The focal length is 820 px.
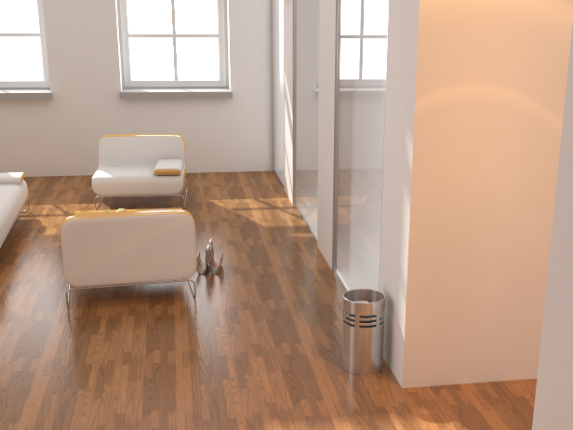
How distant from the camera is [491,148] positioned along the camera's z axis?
433 centimetres

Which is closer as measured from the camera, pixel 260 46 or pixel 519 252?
pixel 519 252

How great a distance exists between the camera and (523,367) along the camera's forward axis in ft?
15.4

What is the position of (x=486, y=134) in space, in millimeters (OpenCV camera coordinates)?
(1050, -421, 4303)

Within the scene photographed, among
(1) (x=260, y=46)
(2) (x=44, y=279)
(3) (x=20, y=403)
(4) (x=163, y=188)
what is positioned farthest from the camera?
(1) (x=260, y=46)

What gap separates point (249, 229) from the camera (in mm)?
7878

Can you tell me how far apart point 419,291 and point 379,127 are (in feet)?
3.63

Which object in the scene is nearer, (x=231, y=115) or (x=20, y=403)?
(x=20, y=403)

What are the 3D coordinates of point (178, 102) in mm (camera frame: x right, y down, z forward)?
(-1309, -1354, 10195)

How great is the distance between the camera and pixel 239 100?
33.7 feet

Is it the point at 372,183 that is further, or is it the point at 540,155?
the point at 372,183

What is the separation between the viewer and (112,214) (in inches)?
227

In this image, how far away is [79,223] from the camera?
5.69 m

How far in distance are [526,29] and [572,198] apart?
6.26 ft

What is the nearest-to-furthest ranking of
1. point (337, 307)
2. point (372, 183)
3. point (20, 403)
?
point (20, 403) → point (372, 183) → point (337, 307)

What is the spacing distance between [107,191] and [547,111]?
5.25m

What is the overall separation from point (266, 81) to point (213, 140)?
0.97 metres

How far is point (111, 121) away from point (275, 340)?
221 inches

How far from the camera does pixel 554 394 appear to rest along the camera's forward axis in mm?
2681

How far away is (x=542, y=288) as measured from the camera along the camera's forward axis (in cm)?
458

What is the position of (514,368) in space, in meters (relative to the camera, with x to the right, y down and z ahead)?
(1.32, 0.89, 4.68)

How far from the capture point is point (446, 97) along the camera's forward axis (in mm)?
4228

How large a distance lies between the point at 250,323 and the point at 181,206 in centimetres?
340
